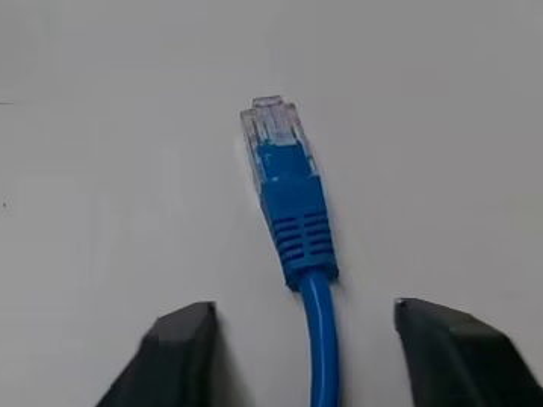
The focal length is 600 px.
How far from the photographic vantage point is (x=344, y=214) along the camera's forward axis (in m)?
0.12

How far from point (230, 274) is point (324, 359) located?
2.7 cm

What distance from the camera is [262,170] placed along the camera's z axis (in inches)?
4.60

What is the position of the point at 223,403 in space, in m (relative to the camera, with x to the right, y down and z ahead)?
(-0.008, 0.033, 0.095)

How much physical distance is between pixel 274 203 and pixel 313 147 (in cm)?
2.5

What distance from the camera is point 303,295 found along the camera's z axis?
0.10 m

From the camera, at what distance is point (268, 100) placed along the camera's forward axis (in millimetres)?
138

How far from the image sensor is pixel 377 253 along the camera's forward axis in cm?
11.5

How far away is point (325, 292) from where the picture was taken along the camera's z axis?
102mm

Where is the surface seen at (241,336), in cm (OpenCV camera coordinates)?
(-0.5, 2.3, 10.3)

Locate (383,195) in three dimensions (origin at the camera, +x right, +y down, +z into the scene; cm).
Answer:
(2.3, -0.1, 12.4)

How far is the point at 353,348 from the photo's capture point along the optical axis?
10.2cm

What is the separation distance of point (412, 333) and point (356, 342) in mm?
18

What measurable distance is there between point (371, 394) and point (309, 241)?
0.03 m

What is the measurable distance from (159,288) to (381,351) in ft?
0.14

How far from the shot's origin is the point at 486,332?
7.7 cm

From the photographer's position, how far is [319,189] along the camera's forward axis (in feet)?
0.37
